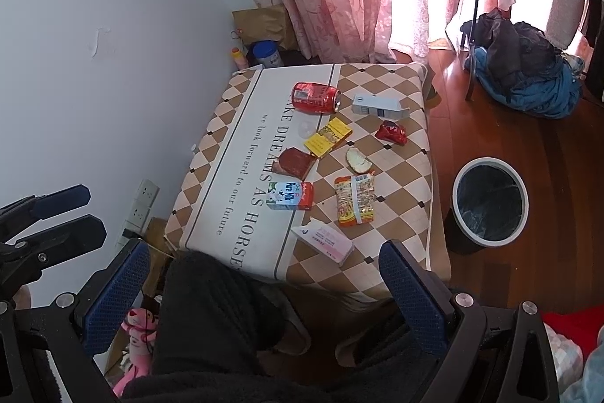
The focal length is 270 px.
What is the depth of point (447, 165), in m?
0.866
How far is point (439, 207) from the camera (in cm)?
46.8
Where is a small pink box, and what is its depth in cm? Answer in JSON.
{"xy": [324, 240], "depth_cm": 44.9}
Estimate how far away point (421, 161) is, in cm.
48.4
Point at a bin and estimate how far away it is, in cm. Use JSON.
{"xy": [490, 201], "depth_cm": 62.3}
